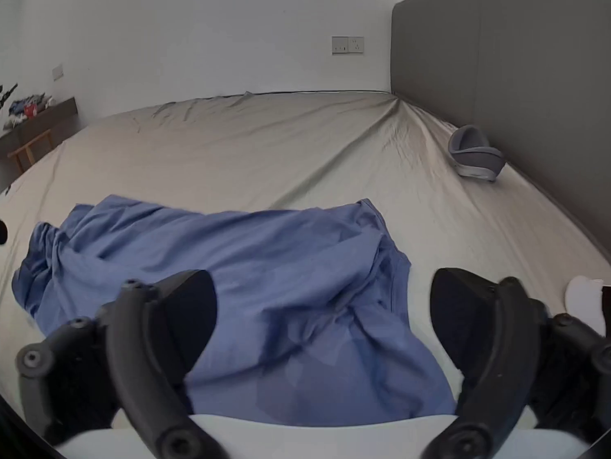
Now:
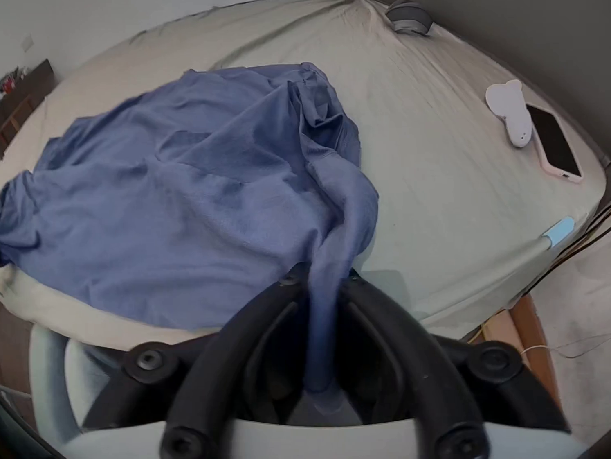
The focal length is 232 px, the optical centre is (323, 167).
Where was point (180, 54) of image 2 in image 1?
[204, 172]
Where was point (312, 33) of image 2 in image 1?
[367, 178]
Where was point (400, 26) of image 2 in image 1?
[469, 173]
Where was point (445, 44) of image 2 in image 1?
[514, 193]
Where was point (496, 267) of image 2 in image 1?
out of view
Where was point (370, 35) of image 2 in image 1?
[436, 185]
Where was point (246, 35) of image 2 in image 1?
[286, 162]
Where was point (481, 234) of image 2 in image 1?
out of view
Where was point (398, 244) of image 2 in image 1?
out of view
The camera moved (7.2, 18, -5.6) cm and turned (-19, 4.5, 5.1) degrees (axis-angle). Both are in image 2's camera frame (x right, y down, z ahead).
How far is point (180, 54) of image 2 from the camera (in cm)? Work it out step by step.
In image 1: (204, 172)
Lens distortion: too large to triangulate
Estimated depth ~ 48.7 cm
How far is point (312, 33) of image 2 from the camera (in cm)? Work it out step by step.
In image 1: (367, 178)
Lens distortion: too large to triangulate
Estimated depth ~ 48.3 cm
